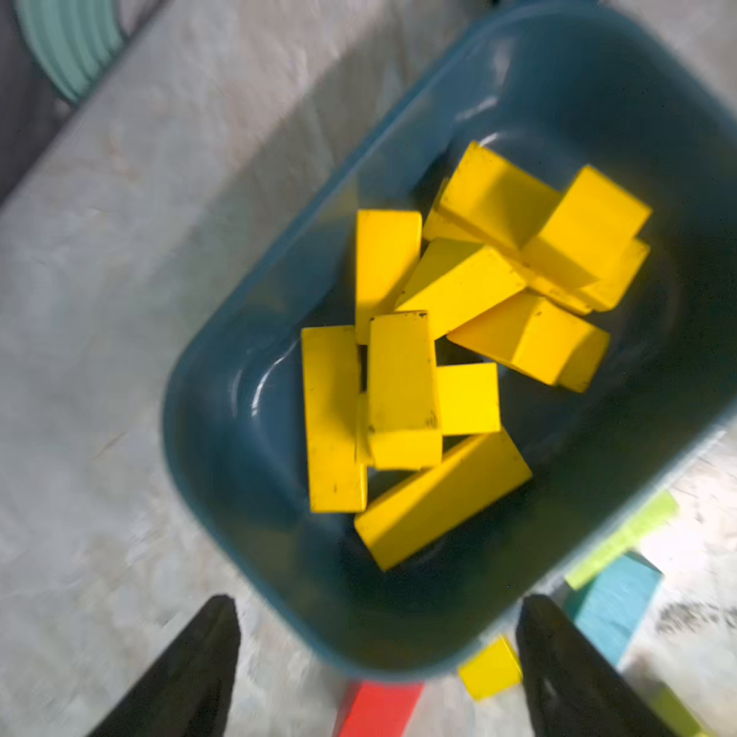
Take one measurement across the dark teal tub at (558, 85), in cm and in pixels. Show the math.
True size: about 24.4 cm
Opposite edges: (250, 578), (721, 107)
Size in pixels = sqrt((721 - 250)^2 + (578 - 107)^2) = 666 px
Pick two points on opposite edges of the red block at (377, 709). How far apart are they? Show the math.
True size: about 3.8 cm
Opposite edges: (341, 709), (412, 710)
Size in pixels = sqrt((412 - 341)^2 + (710 - 709)^2) = 71 px
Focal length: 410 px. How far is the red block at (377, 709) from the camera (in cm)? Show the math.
Depth = focal length * true size / size in pixels = 410 * 3.8 / 71 = 21.9 cm
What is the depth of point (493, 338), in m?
0.193
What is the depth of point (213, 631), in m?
0.080
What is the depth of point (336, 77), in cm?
22.1
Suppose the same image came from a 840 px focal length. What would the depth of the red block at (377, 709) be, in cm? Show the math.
Depth = focal length * true size / size in pixels = 840 * 3.8 / 71 = 45.0 cm
